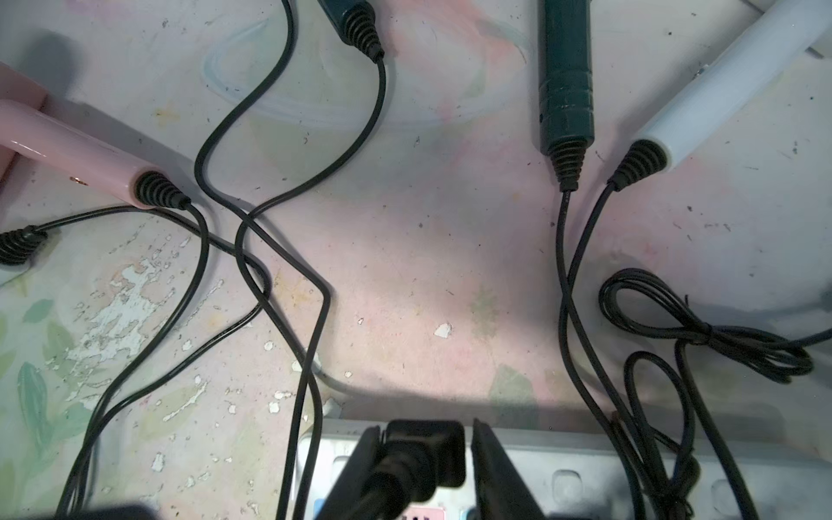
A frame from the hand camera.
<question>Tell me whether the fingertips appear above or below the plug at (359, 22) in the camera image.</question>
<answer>below</answer>
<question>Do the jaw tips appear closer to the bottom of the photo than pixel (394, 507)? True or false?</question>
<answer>false</answer>
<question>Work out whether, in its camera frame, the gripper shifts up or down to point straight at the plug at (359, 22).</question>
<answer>up</answer>
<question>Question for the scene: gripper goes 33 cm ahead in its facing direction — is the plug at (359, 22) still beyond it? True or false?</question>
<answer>false</answer>
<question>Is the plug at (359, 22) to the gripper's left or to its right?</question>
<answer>left</answer>
